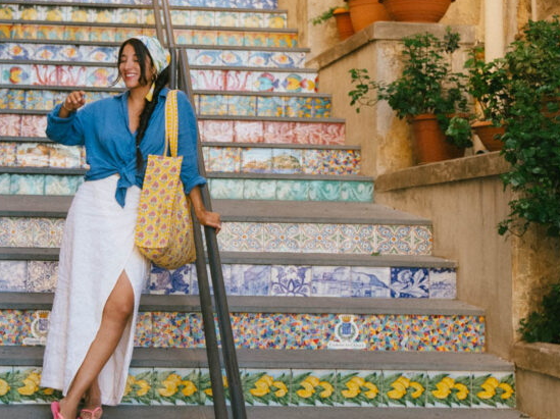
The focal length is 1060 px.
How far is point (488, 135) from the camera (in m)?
5.07
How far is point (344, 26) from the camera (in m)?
7.33
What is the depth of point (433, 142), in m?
5.76
